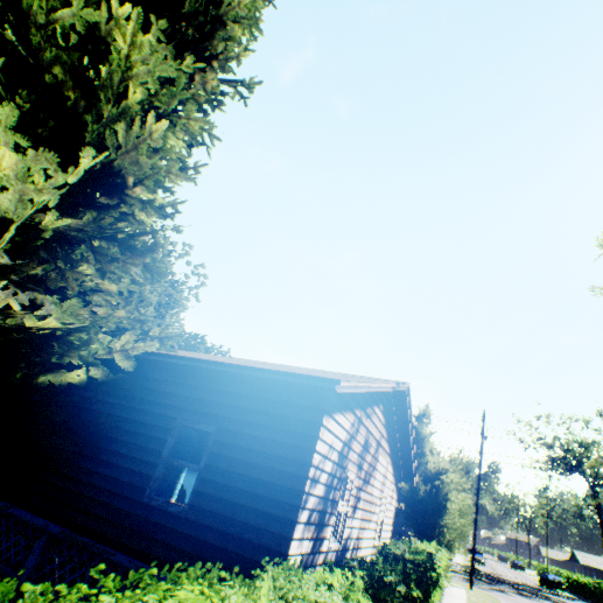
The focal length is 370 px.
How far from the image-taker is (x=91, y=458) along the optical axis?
7976 mm

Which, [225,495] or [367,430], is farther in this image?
[367,430]

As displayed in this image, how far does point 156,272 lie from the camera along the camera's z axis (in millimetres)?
6942

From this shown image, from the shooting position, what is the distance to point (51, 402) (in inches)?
242

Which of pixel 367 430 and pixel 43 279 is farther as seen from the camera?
pixel 367 430

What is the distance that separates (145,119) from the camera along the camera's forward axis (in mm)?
9482

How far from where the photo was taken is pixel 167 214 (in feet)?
34.6

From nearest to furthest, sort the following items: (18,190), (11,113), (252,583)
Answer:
(252,583), (11,113), (18,190)

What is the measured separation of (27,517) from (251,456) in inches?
195

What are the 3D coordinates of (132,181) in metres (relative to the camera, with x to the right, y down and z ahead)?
(-3.52, -2.48, 8.27)

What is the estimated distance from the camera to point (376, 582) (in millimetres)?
5066

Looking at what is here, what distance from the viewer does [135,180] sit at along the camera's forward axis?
846 cm

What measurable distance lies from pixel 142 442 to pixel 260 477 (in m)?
2.85

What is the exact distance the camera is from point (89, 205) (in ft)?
27.1

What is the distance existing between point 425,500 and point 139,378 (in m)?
15.7

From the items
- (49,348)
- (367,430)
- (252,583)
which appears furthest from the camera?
(367,430)

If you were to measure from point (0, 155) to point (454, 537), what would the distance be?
22.4 m

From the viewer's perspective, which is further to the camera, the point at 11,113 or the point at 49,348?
the point at 49,348

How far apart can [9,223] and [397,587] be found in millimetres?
8263

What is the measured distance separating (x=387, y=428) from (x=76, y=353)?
9.22 metres

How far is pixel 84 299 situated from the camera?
8.46 meters

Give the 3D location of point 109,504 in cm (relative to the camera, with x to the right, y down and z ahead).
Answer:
(-372, 398, 725)

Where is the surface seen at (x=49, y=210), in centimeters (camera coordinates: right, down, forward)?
(-500, -177, 793)
